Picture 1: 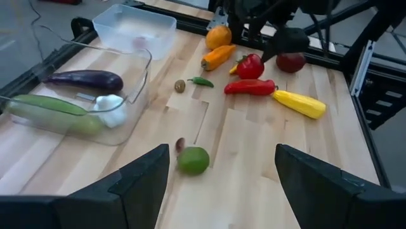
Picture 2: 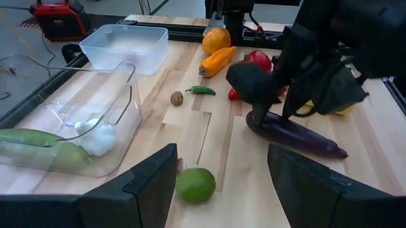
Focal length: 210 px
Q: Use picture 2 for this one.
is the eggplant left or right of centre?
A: right
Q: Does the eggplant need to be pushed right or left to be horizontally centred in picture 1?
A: right
